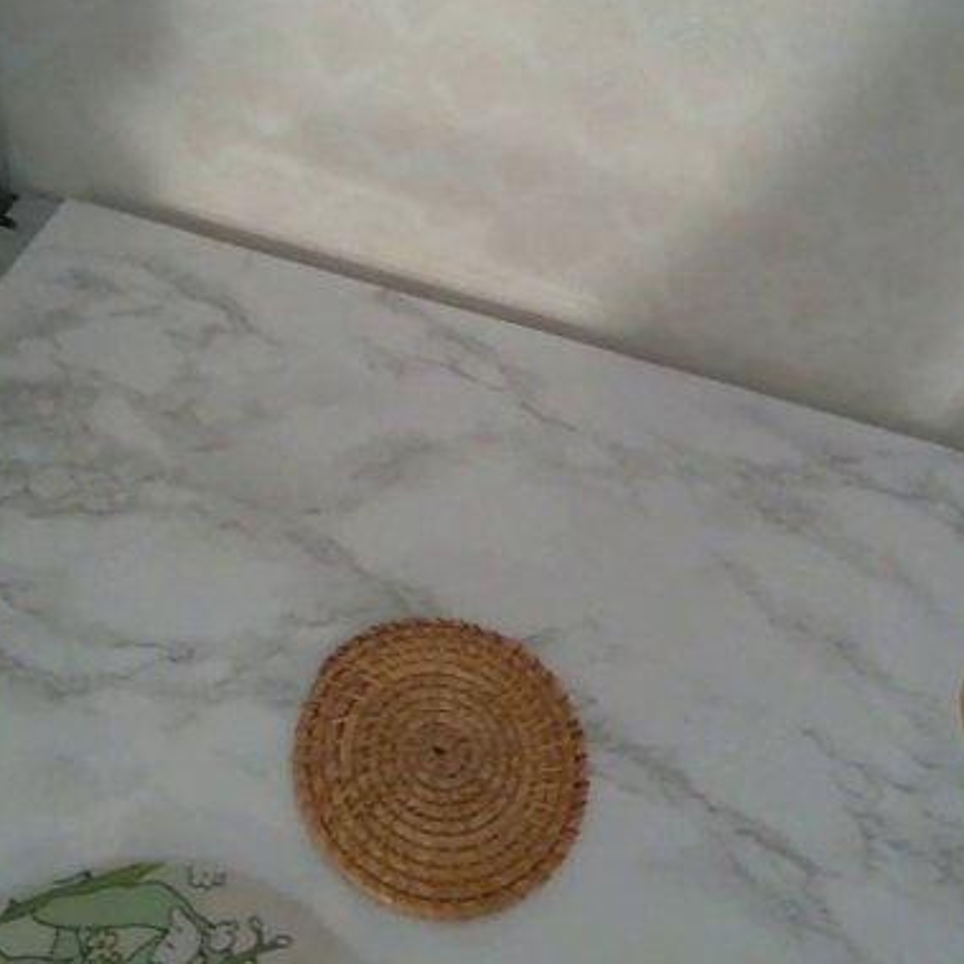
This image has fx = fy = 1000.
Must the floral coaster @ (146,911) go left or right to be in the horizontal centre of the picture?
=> right
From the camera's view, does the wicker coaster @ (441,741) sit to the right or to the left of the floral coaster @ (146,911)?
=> right
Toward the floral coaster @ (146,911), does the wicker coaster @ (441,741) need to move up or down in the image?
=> down
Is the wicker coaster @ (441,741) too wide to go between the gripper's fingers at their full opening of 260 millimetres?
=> Nope
